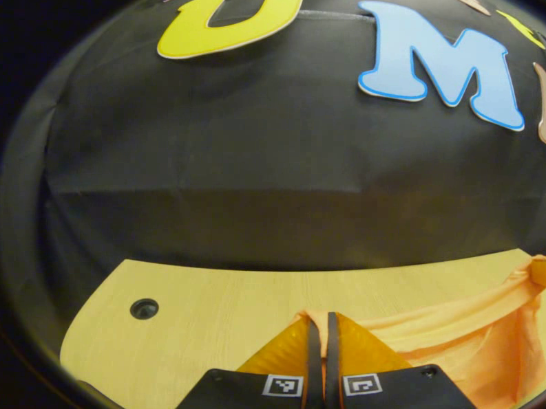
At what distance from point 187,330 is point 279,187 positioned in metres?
0.295

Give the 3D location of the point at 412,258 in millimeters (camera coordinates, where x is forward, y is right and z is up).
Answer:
(381, 287, -129)

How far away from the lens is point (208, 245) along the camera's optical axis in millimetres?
410

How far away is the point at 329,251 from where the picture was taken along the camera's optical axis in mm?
389

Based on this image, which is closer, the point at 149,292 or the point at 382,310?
the point at 382,310

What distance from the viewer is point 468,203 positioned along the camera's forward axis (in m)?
0.328

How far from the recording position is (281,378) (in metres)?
0.056

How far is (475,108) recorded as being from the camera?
25.8 centimetres

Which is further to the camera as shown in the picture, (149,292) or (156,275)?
(156,275)

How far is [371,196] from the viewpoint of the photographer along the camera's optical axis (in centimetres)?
34.7

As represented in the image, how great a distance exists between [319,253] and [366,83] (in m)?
0.358

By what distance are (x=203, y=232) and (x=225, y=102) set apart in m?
0.267

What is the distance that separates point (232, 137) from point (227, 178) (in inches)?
3.08

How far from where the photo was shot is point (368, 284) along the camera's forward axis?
343 millimetres

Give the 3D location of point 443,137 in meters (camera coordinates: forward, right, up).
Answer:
(0.293, 0.296, 0.149)

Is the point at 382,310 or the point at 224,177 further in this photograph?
the point at 224,177

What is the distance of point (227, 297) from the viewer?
0.333 meters

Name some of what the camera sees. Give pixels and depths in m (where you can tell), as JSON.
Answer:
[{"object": "pale wooden counter", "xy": [191, 322], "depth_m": 0.273}, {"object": "orange knit shirt", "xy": [467, 350]}]
